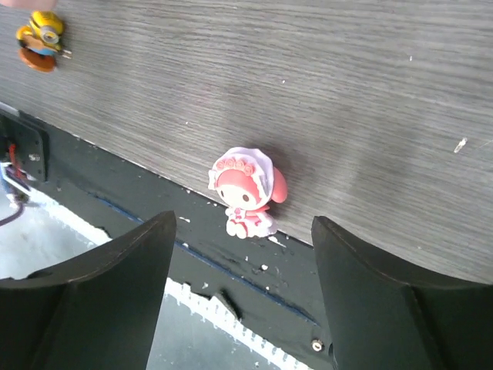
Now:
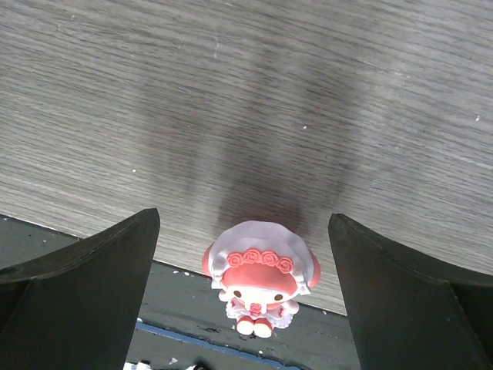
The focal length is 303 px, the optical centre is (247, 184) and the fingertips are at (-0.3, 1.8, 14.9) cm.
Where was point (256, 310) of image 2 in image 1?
[237, 213]
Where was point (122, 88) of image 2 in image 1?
[182, 68]
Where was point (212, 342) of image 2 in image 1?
[232, 272]
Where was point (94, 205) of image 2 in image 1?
[165, 149]
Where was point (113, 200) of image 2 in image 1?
[175, 145]
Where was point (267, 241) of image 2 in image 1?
[243, 155]
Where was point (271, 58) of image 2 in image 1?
[259, 36]
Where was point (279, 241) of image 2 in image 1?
[250, 156]
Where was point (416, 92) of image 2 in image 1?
[357, 44]
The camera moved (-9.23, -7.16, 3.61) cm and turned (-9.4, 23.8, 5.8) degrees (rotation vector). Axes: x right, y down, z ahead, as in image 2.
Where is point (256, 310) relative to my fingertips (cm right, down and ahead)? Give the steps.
Match in image 1: (237, 213)
Lens distortion: small
With the camera's turn undone = (237, 213) rotated by (9.4, -23.8, -5.8) degrees = (102, 171)
Disparity in x = 102 - 256 = -154 px
Pixels from centre = 102 - 247 = -145 px
Depth = (focal length · move right - pixels from centre · move ahead) / disparity = (303 · (-9.23) - (-145) · 3.61) / (-154) = (-2796.69 - (-523.45)) / (-154) = -2273.24 / (-154) = 14.8 cm
Right of the camera = (x - centre x) · depth / focal length = (256 - 247) · 14.8 / 303 = 0.4 cm
Down from the camera = (y - centre y) · depth / focal length = (310 - 184) · 14.8 / 303 = 6.2 cm
From the fingertips = (right, down, depth) - fingertips = (0.4, 6.2, 14.8) - (-0.3, 1.8, 14.9) = (0.7, 4.4, -0.1) cm
Between the fingers? no
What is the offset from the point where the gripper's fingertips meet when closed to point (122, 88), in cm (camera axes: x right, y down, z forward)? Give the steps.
Match in image 1: (182, 68)
Lens distortion: small
With the camera's turn undone = (182, 68) rotated by (9.4, -23.8, -5.8) degrees = (-7, -12)
Disparity in x = -7 - 122 = -129 px
Pixels from centre = -7 - 247 = -254 px
Depth = (focal length · move right - pixels from centre · move ahead) / disparity = (303 · (-9.23) - (-254) · 3.61) / (-129) = (-2796.69 - (-916.94)) / (-129) = -1879.75 / (-129) = 14.6 cm
Right of the camera = (x - centre x) · depth / focal length = (122 - 247) · 14.6 / 303 = -6.0 cm
Down from the camera = (y - centre y) · depth / focal length = (88 - 184) · 14.6 / 303 = -4.6 cm
From the fingertips = (right, down, depth) - fingertips = (-6.0, -4.6, 14.6) - (-0.3, 1.8, 14.9) = (-5.7, -6.4, -0.3) cm
Between the fingers? no
